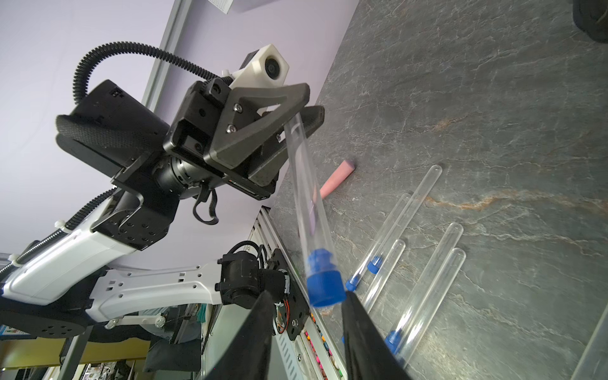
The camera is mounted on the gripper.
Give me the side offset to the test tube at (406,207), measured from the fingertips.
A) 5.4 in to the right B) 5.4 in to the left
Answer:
A
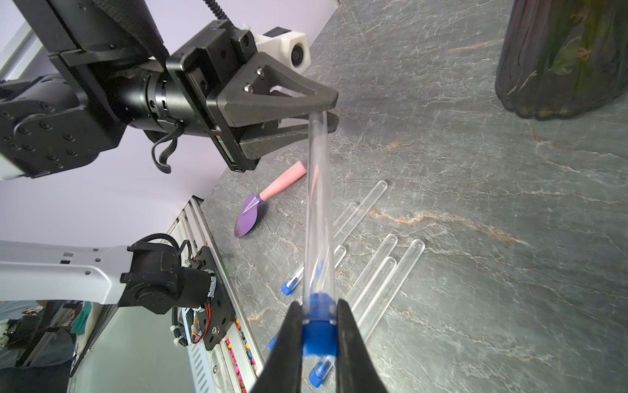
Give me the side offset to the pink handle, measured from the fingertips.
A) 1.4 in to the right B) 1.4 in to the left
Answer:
B
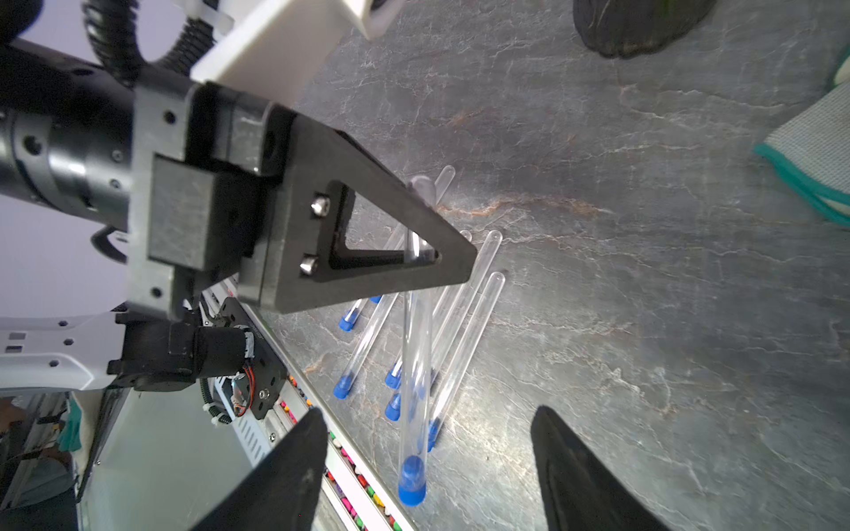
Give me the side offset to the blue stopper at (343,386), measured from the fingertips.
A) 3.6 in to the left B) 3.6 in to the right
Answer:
A
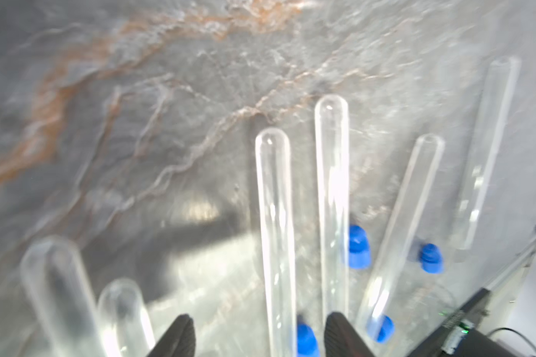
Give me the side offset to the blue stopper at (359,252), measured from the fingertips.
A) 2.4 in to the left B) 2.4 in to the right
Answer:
B
